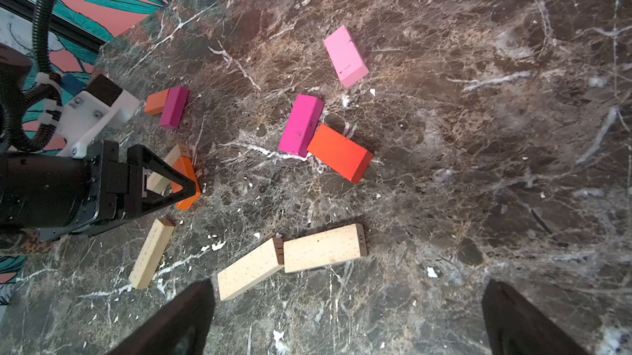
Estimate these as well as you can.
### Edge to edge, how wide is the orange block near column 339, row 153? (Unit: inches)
1.2

